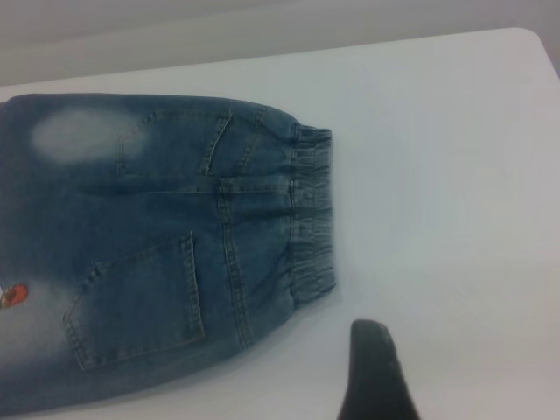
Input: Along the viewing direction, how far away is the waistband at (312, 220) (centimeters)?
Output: 53
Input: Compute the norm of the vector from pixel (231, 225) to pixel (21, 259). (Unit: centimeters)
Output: 22
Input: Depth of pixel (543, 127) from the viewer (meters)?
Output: 0.56
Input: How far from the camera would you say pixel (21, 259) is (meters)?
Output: 0.55
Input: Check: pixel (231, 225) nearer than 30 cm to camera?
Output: no
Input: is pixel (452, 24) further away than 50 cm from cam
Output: yes
